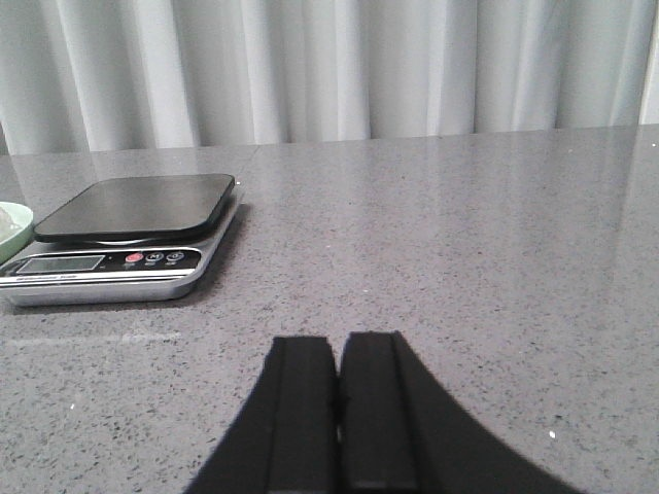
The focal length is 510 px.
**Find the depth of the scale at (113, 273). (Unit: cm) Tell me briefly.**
34.2 cm.

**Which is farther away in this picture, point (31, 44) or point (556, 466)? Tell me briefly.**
Point (31, 44).

